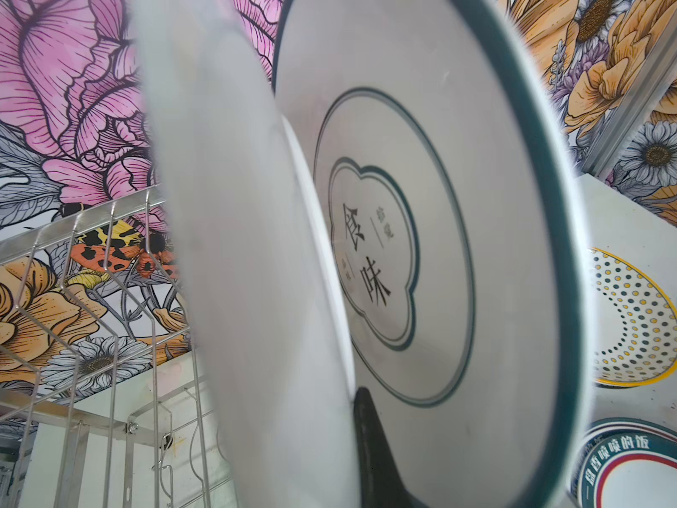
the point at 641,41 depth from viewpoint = 44.7 cm
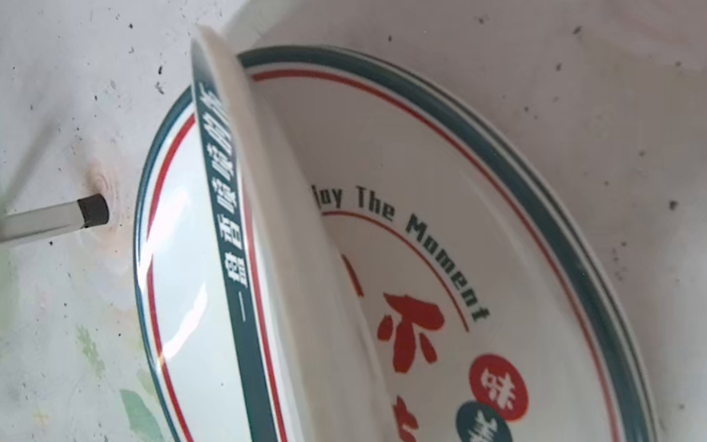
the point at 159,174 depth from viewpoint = 19.6 cm
